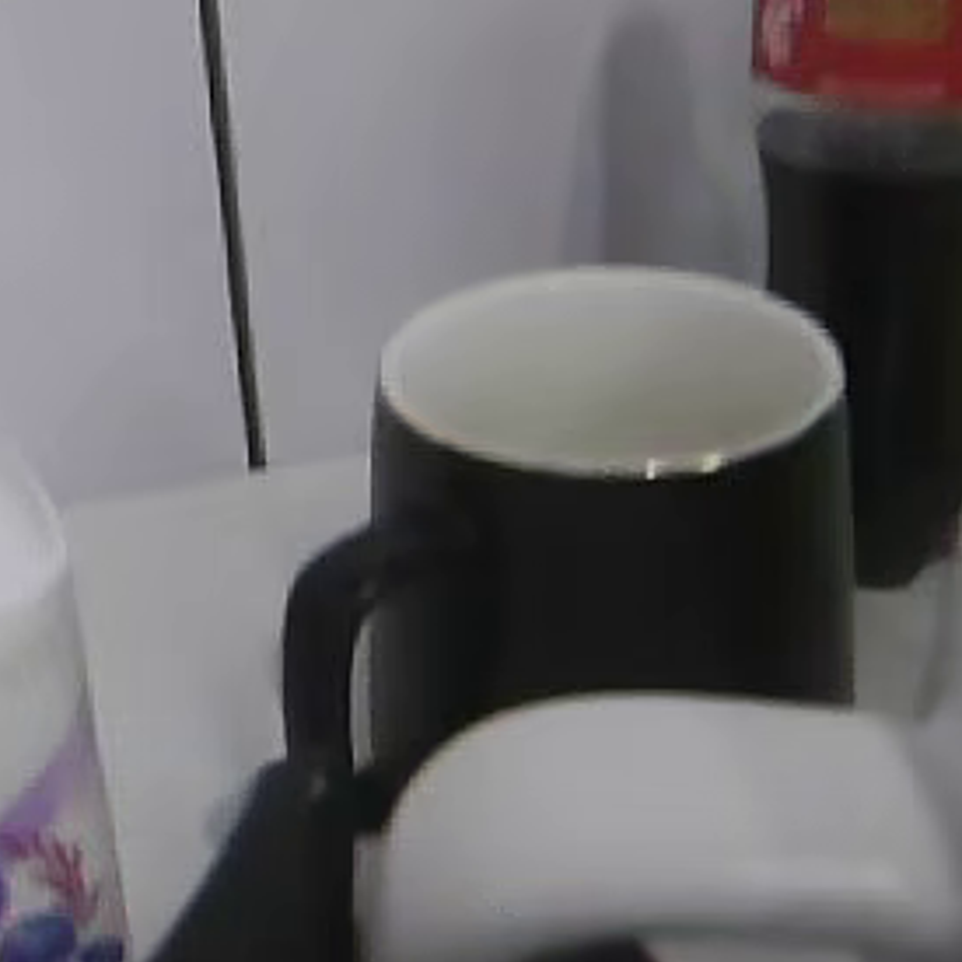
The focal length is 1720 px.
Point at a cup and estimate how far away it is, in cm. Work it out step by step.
Location: (645, 470)
Edge pixels: (295, 588), (844, 447)
Apparent size = sqrt((844 - 295)^2 + (588 - 447)^2) = 567 px
Physical size: about 9.4 cm
Depth = focal length * physical size / apparent size = 1720 * 9.4 / 567 = 28.5 cm
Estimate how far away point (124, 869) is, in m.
0.315
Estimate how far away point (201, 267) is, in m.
0.427
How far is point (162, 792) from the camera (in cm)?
33.4
